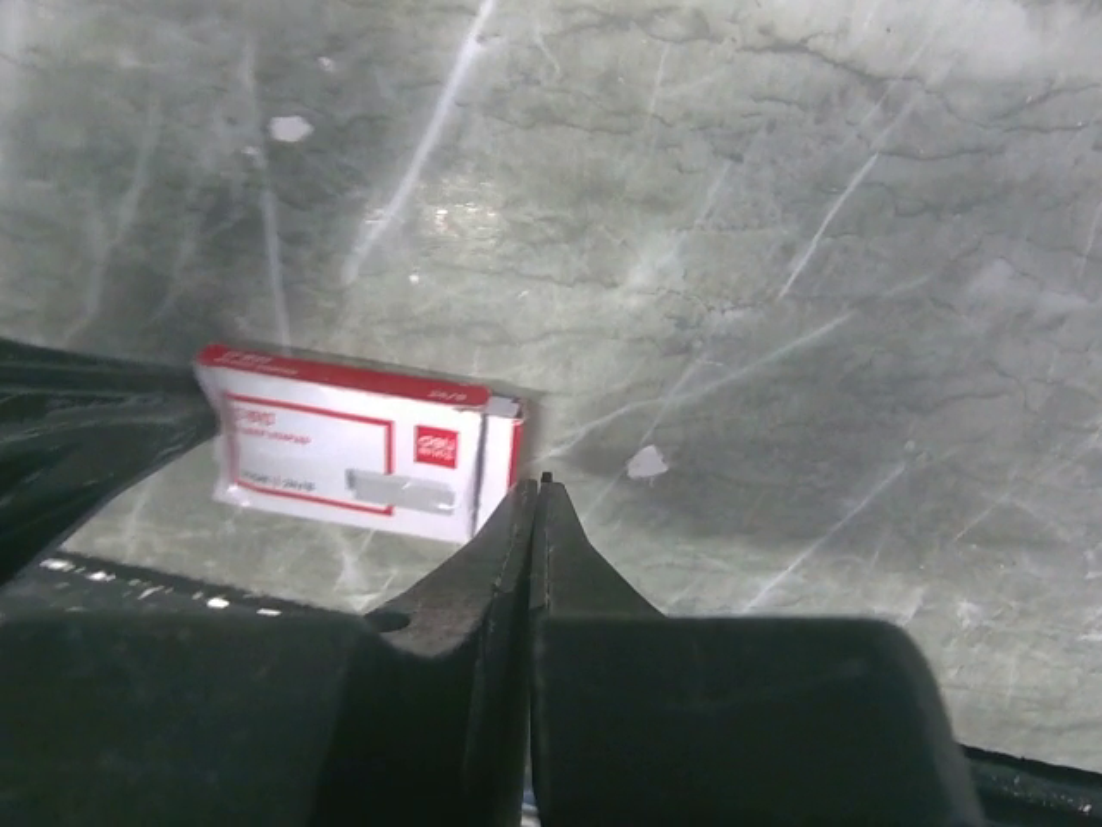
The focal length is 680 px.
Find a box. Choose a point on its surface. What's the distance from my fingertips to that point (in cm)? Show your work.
Where the fingertips would meet: at (539, 494), depth ≈ 14.9 cm
Box: at (353, 441), depth ≈ 15.9 cm
Forward = object depth - fingertip depth = 15.9 - 14.9 = 1.0 cm
Right of the fingertips ≈ -4.4 cm
Down from the fingertips ≈ -1.1 cm
Total distance = sqrt(forward^2 + right^2 + down^2) = sqrt(1.0^2 + (-4.4)^2 + (-1.1)^2) = 4.6 cm
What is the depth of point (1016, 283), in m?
0.13
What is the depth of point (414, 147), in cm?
13.5
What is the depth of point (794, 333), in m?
0.14
